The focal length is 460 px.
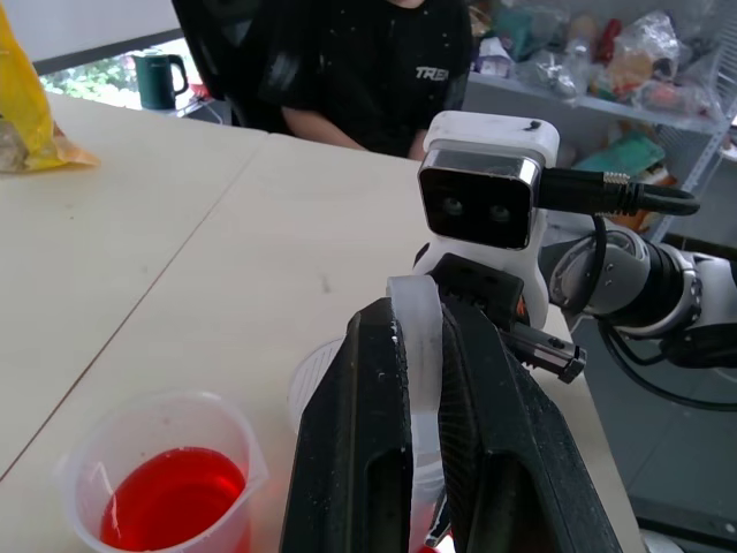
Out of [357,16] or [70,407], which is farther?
[357,16]

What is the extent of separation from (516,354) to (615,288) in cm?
13.5

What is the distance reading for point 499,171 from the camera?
14.9 centimetres

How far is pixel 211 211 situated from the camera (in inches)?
19.48

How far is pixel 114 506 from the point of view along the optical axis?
21.0 centimetres

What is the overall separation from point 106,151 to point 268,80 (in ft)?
1.48

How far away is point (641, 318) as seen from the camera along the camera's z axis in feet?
0.96

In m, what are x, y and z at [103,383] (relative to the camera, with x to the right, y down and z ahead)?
(-0.180, 0.071, 0.310)

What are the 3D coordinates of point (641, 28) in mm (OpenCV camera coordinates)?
(781, -715, 1273)

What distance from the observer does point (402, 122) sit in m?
1.01

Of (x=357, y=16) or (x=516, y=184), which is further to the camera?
(x=357, y=16)

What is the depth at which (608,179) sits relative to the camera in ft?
0.49

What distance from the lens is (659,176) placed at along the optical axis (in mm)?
1455

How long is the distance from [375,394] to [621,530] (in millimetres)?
301

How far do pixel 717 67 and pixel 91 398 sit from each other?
1.72 metres

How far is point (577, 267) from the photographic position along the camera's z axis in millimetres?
266

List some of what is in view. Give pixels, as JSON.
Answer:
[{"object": "smaller clear cup", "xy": [313, 375]}]
